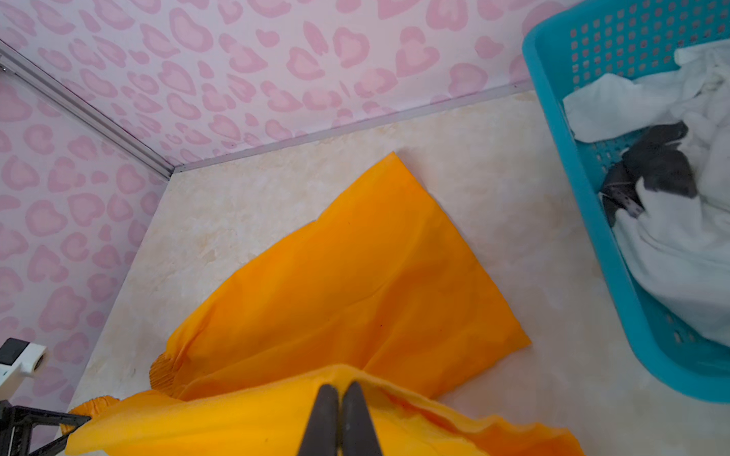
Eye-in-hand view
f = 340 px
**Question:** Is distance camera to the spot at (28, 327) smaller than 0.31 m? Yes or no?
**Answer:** No.

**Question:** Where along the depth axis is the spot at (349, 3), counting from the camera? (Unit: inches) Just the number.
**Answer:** 17.4

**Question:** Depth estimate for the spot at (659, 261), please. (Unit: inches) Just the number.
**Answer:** 12.9

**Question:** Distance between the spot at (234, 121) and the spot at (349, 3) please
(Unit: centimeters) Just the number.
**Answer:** 36.1

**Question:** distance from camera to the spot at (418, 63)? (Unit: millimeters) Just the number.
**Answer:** 507

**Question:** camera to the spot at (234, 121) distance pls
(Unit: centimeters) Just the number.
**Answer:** 68.7

